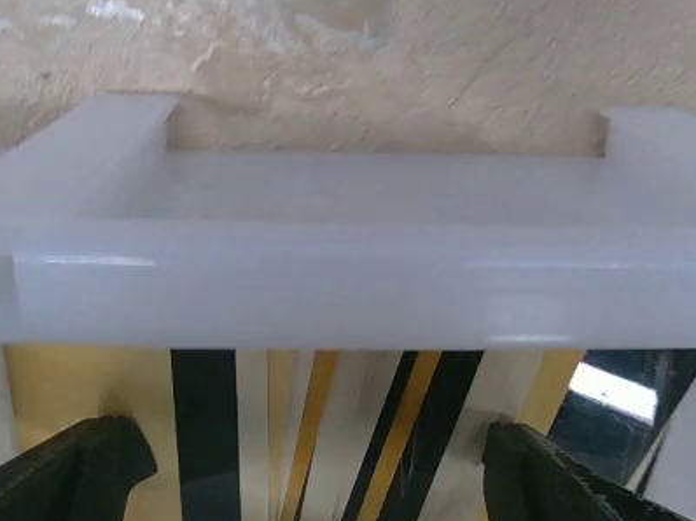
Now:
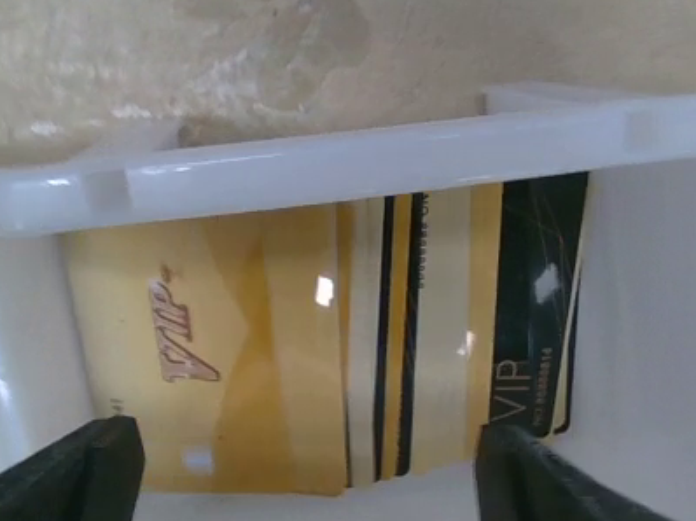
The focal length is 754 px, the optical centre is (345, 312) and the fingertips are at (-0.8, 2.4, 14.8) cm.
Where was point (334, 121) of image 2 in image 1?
[414, 48]
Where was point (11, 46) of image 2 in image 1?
out of view
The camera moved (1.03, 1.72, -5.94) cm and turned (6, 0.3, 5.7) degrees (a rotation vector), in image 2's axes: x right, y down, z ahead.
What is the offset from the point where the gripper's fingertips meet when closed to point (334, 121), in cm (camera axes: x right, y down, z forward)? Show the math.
Match in image 1: (414, 48)
Lens distortion: small
With the camera's turn undone = (414, 48) rotated by (-6, -0.3, -5.7) degrees = (386, 129)
Parallax in x = 386 - 334 = 52 px
Pixels from centre = 386 - 345 = 41 px
Depth = (focal length * move right - pixels from centre * move ahead) / parallax = (754 * 1.03 - 41 * (-5.94)) / 52 = (776.62 - (-243.54)) / 52 = 1020.16 / 52 = 19.6 cm
Right of the camera = (x - centre x) * depth / focal length = (334 - 345) * 19.6 / 754 = -0.3 cm
Down from the camera = (y - centre y) * depth / focal length = (121 - 312) * 19.6 / 754 = -5.0 cm
From the fingertips = (right, down, depth) - fingertips = (-0.3, -5.0, 19.6) - (-0.8, 2.4, 14.8) = (0.5, -7.4, 4.8) cm
Between the fingers? no
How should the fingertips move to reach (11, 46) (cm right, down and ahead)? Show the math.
Match in image 1: out of view, so can't triangulate
Estimated depth ≈ 18.3 cm
Right of the camera = (x - centre x) * depth / focal length = (11 - 345) * 18.3 / 754 = -8.1 cm
Down from the camera = (y - centre y) * depth / focal length = (46 - 312) * 18.3 / 754 = -6.5 cm
From the fingertips = (right, down, depth) - fingertips = (-8.1, -6.5, 18.3) - (-0.8, 2.4, 14.8) = (-7.3, -8.9, 3.5) cm
Between the fingers? no
